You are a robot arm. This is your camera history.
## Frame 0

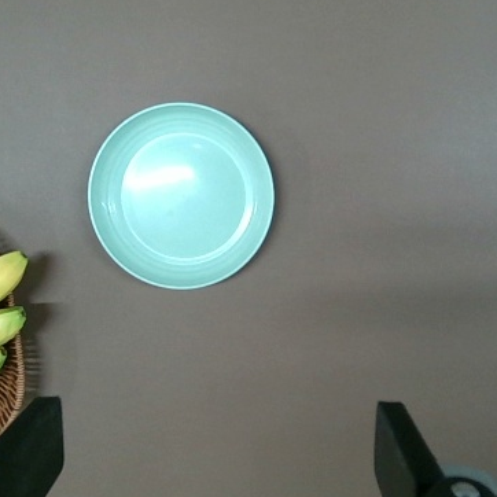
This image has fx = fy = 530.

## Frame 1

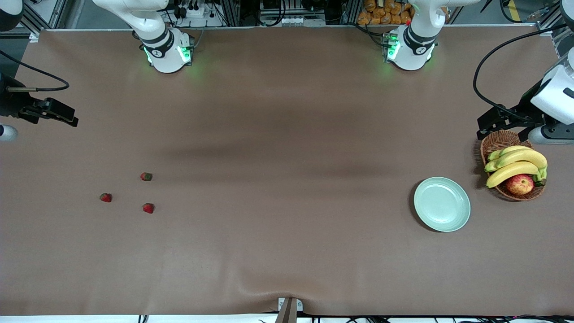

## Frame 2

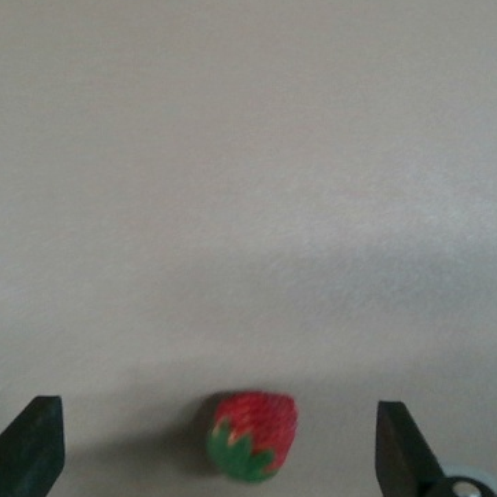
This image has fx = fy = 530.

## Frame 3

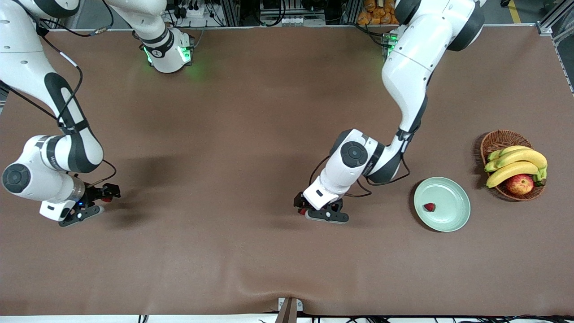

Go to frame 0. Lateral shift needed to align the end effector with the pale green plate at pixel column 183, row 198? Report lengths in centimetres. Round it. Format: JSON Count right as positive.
{"right_cm": -7}
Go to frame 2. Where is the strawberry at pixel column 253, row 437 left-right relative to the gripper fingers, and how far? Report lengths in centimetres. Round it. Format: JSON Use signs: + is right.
{"right_cm": 1}
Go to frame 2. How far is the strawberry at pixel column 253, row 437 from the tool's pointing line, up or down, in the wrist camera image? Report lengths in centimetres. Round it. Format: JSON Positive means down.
{"down_cm": 1}
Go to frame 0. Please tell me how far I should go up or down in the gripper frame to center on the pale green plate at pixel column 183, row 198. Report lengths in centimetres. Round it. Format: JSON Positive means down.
{"down_cm": -6}
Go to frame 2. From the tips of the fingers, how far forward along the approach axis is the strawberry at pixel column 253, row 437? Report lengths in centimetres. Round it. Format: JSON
{"result_cm": 2}
